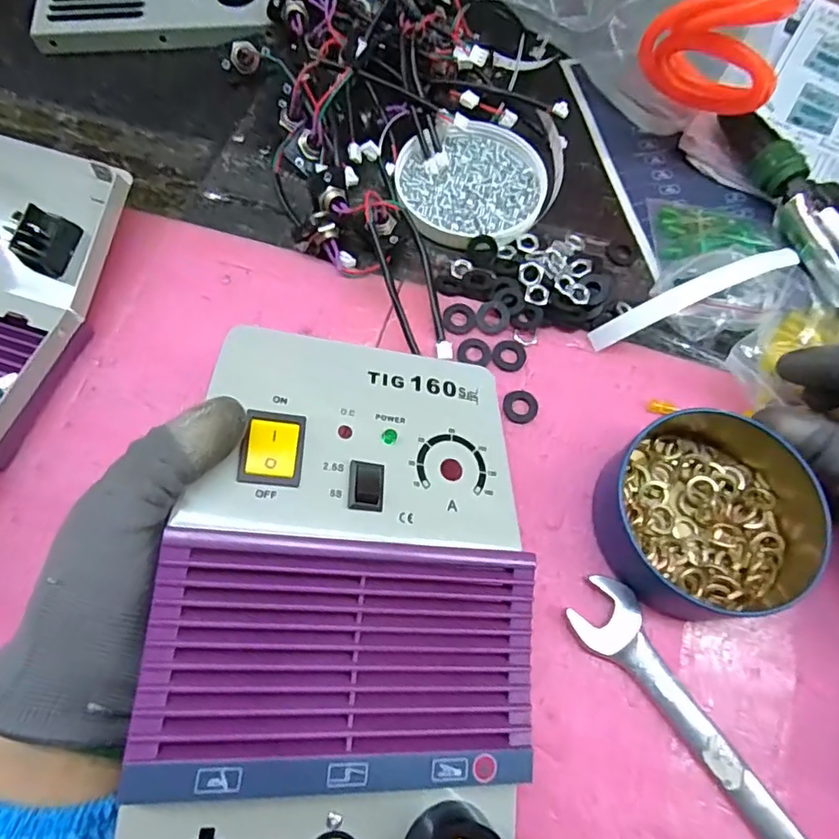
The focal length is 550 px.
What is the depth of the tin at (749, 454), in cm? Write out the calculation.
Edge pixels: (592, 513), (831, 513)
Actual size ≈ 11.9 cm
Size in the image = 831 - 592 = 239 px
Distance from the camera = focal length · actual size / size in the image = 550 · 11.9 / 239 = 27.4 cm
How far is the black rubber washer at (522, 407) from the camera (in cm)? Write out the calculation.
Edge pixels: (501, 407), (538, 407)
Actual size ≈ 2.1 cm
Size in the image = 538 - 501 = 37 px
Distance from the camera = focal length · actual size / size in the image = 550 · 2.1 / 37 = 31.2 cm
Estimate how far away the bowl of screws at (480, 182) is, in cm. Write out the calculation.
Edge pixels: (394, 182), (548, 182)
Actual size ≈ 10.3 cm
Size in the image = 548 - 394 = 154 px
Distance from the camera = focal length · actual size / size in the image = 550 · 10.3 / 154 = 36.8 cm
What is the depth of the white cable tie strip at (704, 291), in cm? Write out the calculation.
Edge pixels: (588, 342), (795, 251)
Actual size ≈ 13.1 cm
Size in the image = √((795 - 588)² + (342 - 251)²) = 226 px
Distance from the camera = focal length · actual size / size in the image = 550 · 13.1 / 226 = 31.9 cm
